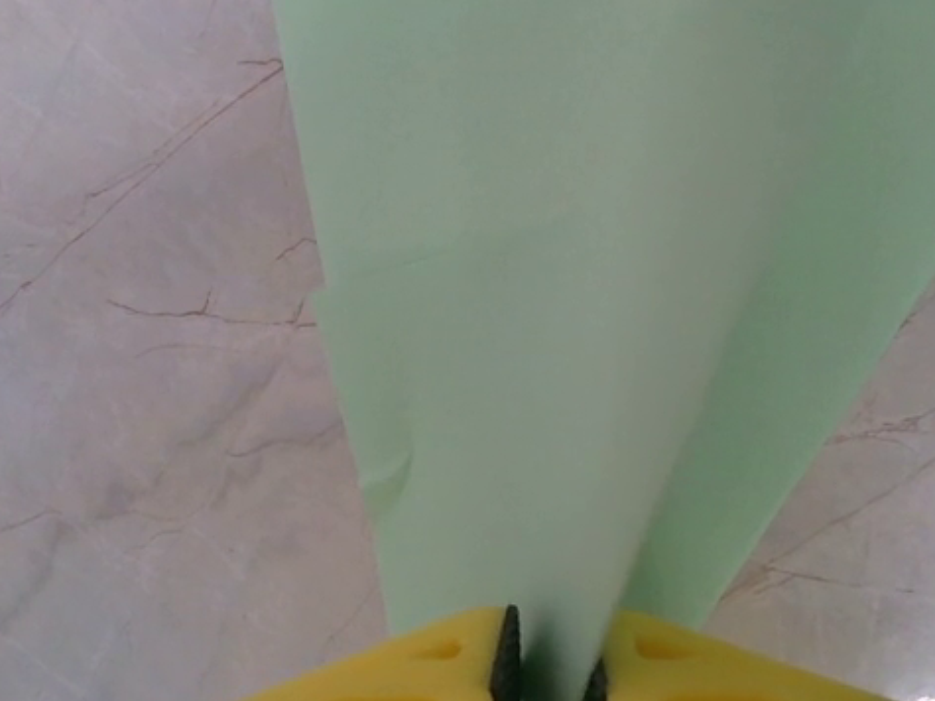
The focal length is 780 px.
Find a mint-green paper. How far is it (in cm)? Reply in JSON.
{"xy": [652, 146], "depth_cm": 11.0}
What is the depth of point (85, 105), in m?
0.122
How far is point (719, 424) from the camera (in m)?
0.105
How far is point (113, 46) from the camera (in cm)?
12.2
